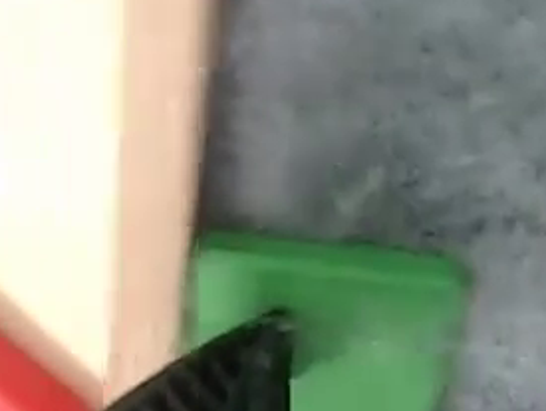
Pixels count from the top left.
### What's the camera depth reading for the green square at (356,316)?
Roughly 0.129 meters.

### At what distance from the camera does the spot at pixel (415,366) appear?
Roughly 0.133 meters.

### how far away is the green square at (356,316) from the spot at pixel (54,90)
Roughly 0.052 meters.

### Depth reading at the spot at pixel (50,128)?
Roughly 0.120 meters.

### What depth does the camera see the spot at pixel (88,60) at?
Roughly 0.114 meters.

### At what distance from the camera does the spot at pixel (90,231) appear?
Roughly 0.127 meters.

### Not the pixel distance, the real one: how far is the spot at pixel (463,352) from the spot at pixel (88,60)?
Roughly 0.071 meters.

